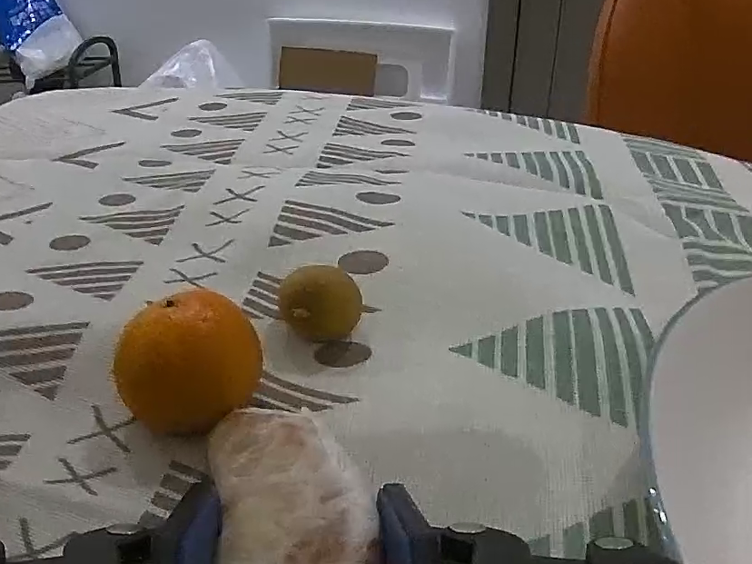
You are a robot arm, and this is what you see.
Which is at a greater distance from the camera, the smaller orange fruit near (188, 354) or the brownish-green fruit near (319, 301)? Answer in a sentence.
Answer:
It would be the brownish-green fruit.
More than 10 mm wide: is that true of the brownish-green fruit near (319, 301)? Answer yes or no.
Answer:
yes
